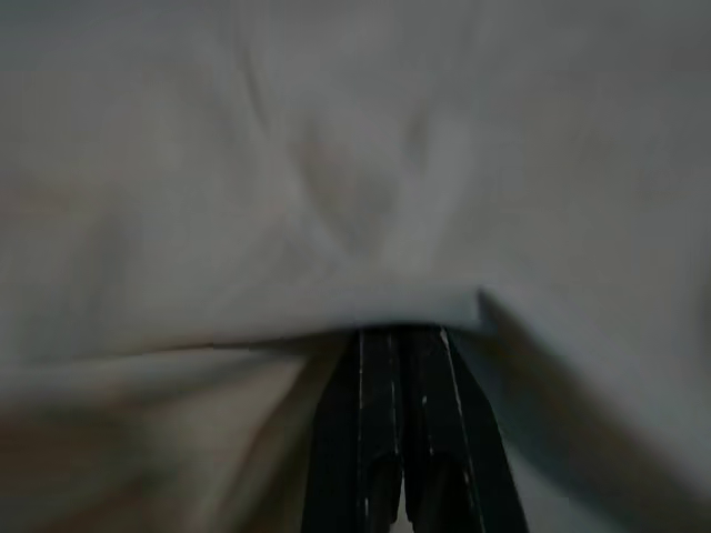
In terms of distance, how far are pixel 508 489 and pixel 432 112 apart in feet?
0.350

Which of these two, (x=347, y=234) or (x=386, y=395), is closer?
(x=386, y=395)

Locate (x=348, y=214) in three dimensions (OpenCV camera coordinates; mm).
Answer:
(-3, -13, 114)

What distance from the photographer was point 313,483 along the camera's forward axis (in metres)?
0.062

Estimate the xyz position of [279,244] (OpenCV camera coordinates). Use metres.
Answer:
(-0.019, -0.005, 0.106)

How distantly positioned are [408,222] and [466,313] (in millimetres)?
30

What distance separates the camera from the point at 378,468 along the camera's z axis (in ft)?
0.213

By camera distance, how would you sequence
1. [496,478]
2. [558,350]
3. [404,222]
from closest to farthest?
[496,478]
[558,350]
[404,222]

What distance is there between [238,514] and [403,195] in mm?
80

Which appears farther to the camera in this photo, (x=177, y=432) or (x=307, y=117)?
(x=307, y=117)

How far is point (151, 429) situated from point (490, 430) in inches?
2.48

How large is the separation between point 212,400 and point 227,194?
0.052m

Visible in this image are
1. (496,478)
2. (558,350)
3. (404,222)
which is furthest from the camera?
(404,222)

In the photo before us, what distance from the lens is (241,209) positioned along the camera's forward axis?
0.113 meters

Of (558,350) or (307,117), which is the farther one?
(307,117)

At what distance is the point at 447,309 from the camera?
0.308 feet

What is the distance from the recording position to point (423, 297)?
96 mm

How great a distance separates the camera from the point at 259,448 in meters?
0.090

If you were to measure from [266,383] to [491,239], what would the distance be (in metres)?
0.063

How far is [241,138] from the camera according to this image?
0.125m

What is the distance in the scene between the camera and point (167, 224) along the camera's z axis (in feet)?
0.353

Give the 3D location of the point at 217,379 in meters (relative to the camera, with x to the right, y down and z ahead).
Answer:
(-0.028, 0.022, 0.090)

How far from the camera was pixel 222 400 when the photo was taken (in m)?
0.090
